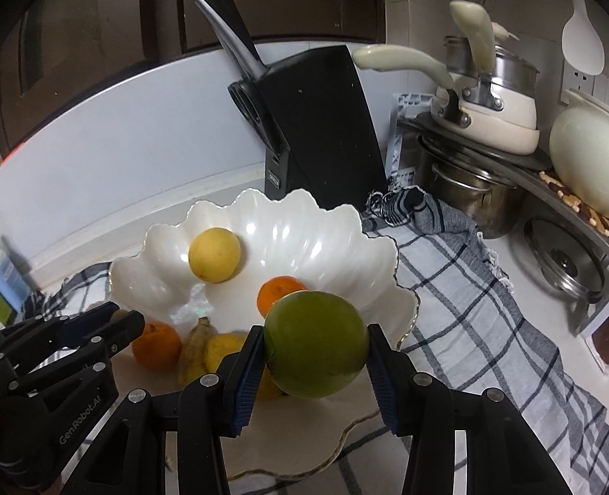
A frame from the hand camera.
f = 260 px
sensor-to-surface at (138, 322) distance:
14 cm
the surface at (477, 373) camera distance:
17 cm
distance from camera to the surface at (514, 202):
27 cm
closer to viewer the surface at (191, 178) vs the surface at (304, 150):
the surface at (304, 150)
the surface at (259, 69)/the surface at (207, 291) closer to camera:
the surface at (259, 69)
